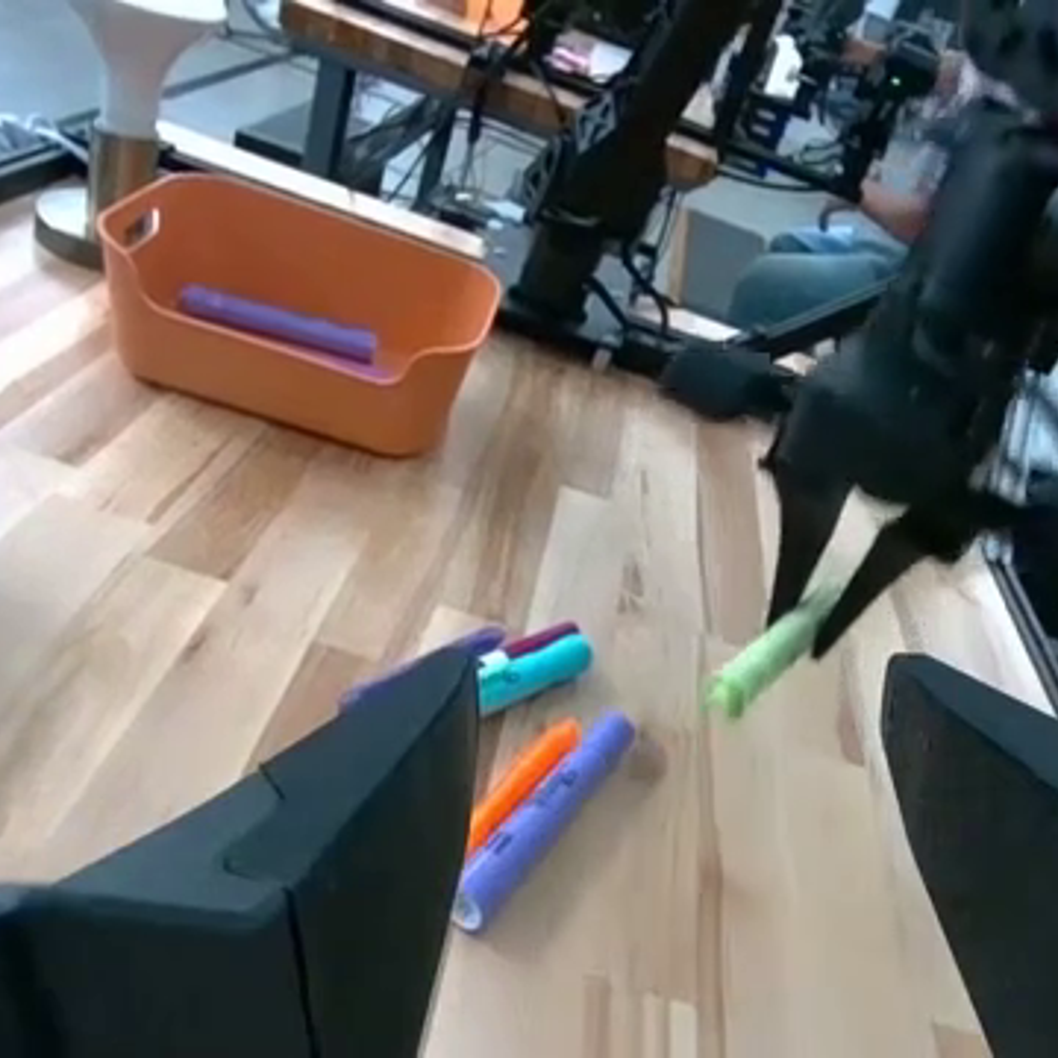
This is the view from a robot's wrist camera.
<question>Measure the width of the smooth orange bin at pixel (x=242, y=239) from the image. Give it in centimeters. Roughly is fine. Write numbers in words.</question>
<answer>Nineteen centimetres</answer>
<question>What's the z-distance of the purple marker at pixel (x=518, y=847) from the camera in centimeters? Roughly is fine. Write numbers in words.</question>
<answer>Thirty-five centimetres</answer>
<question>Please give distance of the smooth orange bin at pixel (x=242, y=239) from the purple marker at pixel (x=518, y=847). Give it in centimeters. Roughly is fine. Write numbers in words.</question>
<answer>Forty-four centimetres</answer>
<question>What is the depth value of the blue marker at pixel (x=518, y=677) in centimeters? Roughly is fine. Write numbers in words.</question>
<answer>Forty-one centimetres</answer>
